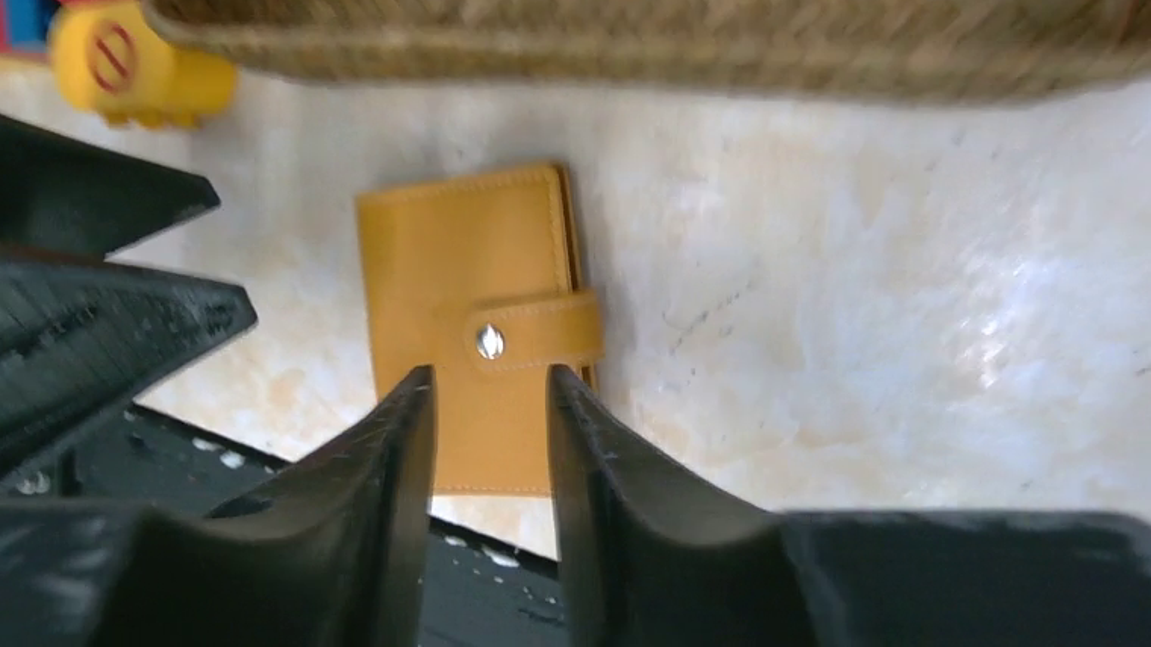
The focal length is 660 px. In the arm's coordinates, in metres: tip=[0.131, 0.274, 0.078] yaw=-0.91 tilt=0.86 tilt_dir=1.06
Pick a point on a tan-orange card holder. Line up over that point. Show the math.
Tan-orange card holder: pixel (479, 305)
Going straight down, the gripper lands at: (566, 341)
Error right in the picture ≈ -0.029 m
Error up in the picture ≈ 0.010 m
Picture right, in the arm's axes = (cos(yaw), sin(yaw)) = (cos(-0.91), sin(-0.91)) = (0.614, -0.790)
Picture up, in the arm's axes = (-sin(yaw), cos(yaw)) = (0.790, 0.614)
Move = error right * picture right + error up * picture up = -0.029 * (0.614, -0.790) + 0.010 * (0.790, 0.614) = (-0.010, 0.029) m
Goal = tip + move = (0.131, 0.274) + (-0.010, 0.029) = (0.121, 0.303) m
Distance to move = sqrt((-0.010)^2 + 0.029^2) = 0.031 m
Lined up before the move (within 0.02 m)? 0.031 >= 0.02, so no
